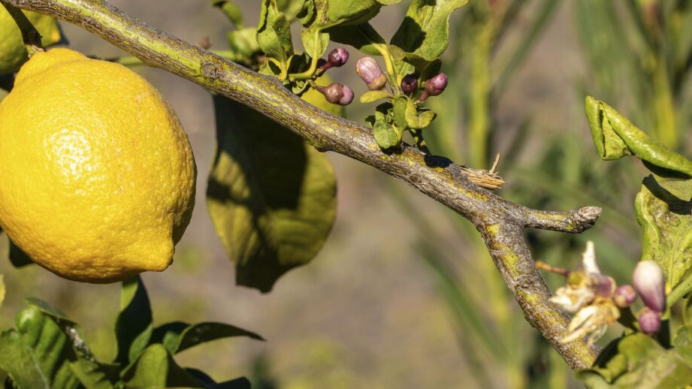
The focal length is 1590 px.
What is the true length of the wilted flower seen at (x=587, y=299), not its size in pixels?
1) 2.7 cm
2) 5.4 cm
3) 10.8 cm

1) 2.7 cm

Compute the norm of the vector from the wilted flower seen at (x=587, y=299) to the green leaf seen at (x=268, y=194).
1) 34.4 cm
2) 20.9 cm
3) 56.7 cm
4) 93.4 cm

2) 20.9 cm

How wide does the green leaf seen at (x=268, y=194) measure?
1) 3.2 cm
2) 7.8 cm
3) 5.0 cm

3) 5.0 cm

